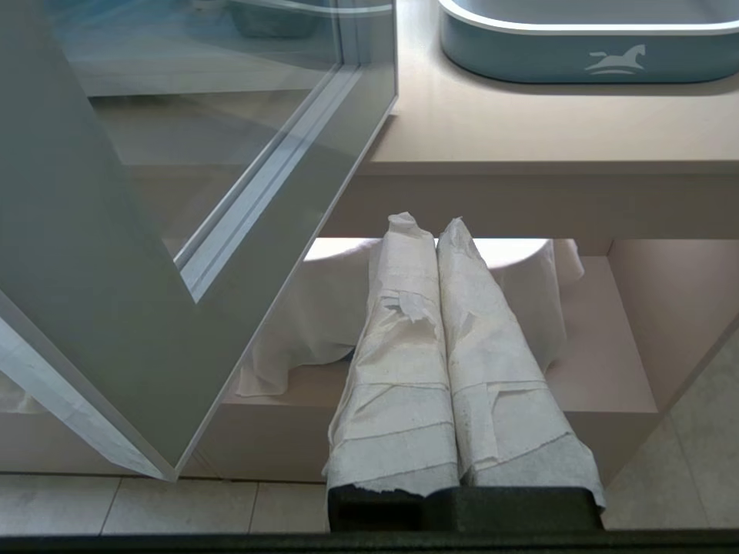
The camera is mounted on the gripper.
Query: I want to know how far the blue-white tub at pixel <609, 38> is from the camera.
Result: Estimated at 469 millimeters.
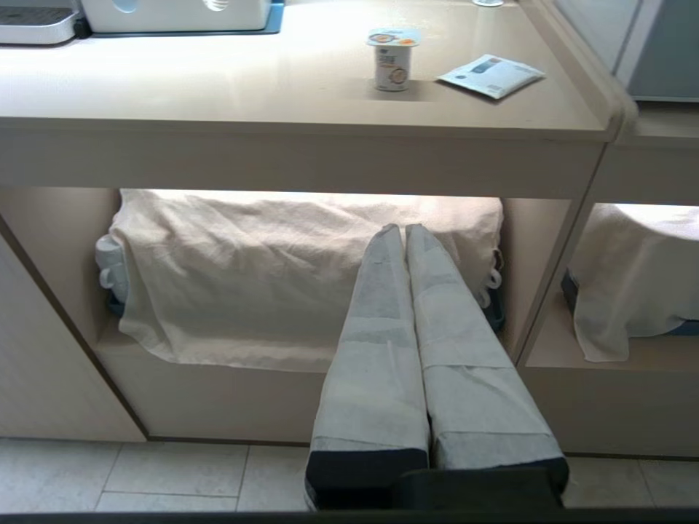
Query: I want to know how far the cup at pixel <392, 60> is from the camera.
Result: Estimated at 587 millimeters.
